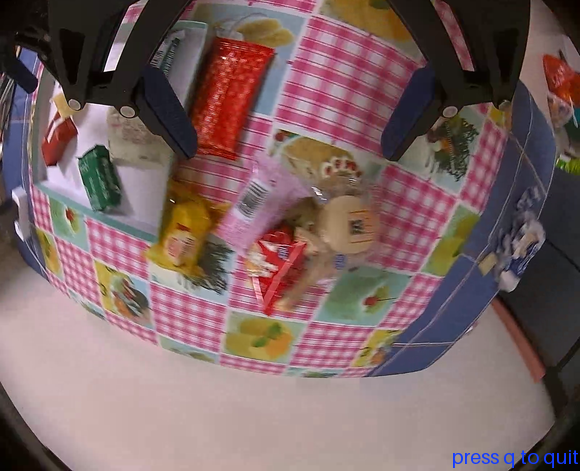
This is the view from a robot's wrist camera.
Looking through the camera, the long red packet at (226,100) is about 17.7 cm away.
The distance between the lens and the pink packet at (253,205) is 19.6 cm.
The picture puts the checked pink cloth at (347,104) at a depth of 19.2 cm.
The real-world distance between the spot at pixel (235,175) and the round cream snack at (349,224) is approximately 12.2 cm.
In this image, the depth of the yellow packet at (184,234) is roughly 19.4 cm.
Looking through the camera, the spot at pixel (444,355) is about 50.9 cm away.
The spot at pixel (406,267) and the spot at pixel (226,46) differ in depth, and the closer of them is the spot at pixel (226,46).
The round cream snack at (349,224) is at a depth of 19.8 cm.
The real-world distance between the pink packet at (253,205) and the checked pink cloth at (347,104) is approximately 13.5 cm.
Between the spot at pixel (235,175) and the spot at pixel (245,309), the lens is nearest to the spot at pixel (235,175).
